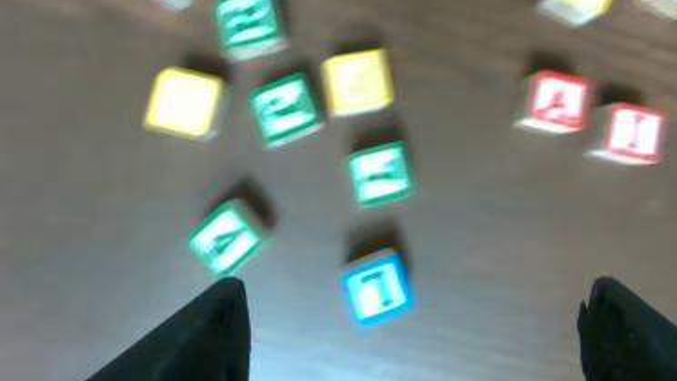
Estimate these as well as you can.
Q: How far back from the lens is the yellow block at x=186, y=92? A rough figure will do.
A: The z-distance from the camera to the yellow block at x=186, y=92 is 31 centimetres.
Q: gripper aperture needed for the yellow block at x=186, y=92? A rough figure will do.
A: The yellow block at x=186, y=92 has a width of 3 centimetres.
